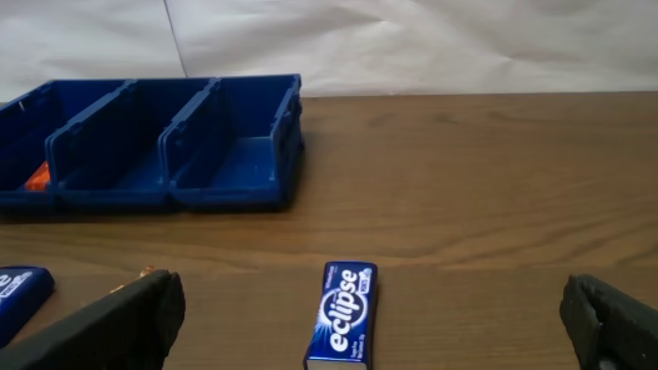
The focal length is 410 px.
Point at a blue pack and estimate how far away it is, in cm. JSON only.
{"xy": [342, 343], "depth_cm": 24.7}
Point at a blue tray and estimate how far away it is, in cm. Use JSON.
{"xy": [145, 141], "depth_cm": 48.3}
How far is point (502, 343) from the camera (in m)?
0.268
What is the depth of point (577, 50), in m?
0.573
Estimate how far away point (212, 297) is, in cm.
30.4
